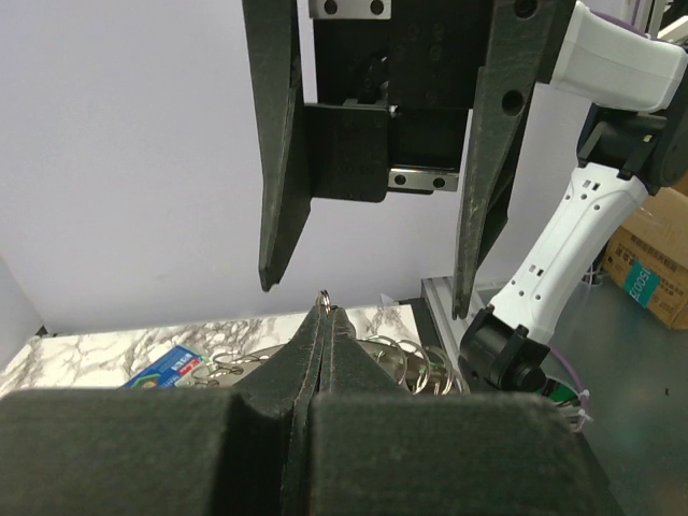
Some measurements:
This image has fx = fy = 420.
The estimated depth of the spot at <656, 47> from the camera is 0.345 meters.
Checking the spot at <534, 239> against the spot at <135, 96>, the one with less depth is the spot at <135, 96>.
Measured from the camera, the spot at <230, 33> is 0.574 meters away.
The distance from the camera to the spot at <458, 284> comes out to 0.151 meters.
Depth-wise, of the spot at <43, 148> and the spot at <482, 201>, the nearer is the spot at <482, 201>.
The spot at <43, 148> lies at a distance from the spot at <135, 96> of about 0.178 meters.
